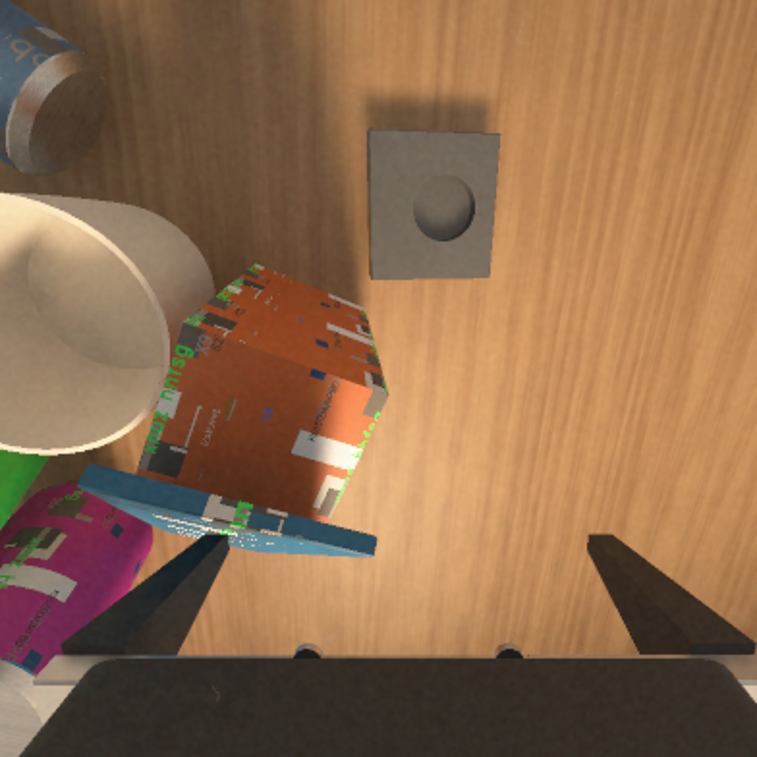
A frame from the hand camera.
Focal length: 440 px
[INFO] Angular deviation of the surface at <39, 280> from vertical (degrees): 89°
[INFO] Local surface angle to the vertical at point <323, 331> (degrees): 0°
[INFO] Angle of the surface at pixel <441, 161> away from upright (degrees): 90°
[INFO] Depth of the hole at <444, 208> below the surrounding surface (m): 0.009 m
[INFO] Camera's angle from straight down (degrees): 23°
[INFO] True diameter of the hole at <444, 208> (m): 0.032 m
